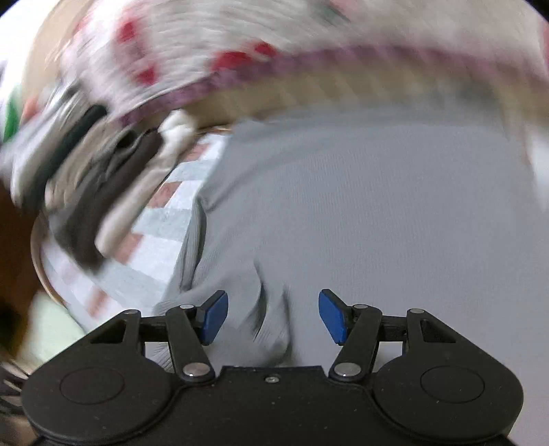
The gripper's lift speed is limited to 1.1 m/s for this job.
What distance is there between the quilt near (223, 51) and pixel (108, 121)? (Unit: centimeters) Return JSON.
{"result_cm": 28.7}
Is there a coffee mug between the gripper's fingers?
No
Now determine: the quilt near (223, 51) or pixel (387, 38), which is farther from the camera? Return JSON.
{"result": "quilt near (223, 51)"}
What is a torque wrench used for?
It tightens a bolt or nut to a chosen amount of turning force.
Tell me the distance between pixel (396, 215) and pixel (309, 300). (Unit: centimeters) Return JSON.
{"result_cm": 12.5}
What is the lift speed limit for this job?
1.1 m/s
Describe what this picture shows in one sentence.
A black gripper with two blue-tipped fingers is held over grey fabric, with patterned bedding and a stack of folded cloth behind it.
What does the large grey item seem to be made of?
Soft fabric
